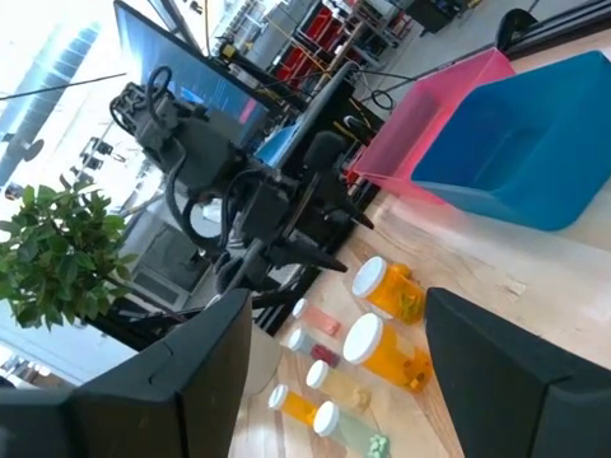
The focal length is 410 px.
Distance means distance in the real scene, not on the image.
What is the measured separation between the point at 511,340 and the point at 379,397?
37.0 cm

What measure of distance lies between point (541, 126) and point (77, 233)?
25.99 inches

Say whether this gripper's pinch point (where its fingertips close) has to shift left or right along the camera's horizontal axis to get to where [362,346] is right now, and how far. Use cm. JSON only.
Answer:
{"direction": "right", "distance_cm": 4.0}

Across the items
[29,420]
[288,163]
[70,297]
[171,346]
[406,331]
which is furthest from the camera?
[288,163]

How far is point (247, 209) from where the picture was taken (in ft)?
1.316

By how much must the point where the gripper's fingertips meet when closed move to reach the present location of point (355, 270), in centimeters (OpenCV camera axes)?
(7.5, 4.9, 57.3)

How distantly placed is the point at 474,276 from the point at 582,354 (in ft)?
0.470

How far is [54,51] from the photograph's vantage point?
3.603m

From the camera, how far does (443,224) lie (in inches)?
20.50

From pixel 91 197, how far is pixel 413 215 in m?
0.531

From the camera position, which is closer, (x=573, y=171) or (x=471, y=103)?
(x=573, y=171)

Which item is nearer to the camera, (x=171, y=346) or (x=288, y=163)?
(x=171, y=346)

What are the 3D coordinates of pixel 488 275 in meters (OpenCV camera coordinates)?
(0.172, 0.044, 0.388)

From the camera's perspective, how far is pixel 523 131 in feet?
1.595

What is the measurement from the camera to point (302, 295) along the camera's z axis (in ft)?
2.814

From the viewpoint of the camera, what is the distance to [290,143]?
1413 millimetres

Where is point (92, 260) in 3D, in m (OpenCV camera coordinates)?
(-0.326, 0.048, 0.619)

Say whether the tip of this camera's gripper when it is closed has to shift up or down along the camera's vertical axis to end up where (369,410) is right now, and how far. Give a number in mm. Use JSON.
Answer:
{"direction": "down", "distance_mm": 161}

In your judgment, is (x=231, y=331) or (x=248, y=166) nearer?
(x=231, y=331)

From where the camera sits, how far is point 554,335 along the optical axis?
0.293 meters

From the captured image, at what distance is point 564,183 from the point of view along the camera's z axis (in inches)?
12.29

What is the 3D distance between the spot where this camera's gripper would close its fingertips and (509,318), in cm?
28.2

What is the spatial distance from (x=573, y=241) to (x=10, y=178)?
4.370 metres

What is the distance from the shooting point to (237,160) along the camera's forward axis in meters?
0.416

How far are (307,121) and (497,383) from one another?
4.611 feet

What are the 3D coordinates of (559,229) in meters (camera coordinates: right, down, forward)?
(0.213, 0.000, 0.346)

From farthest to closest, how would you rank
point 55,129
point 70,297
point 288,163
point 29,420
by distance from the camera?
1. point 55,129
2. point 288,163
3. point 70,297
4. point 29,420
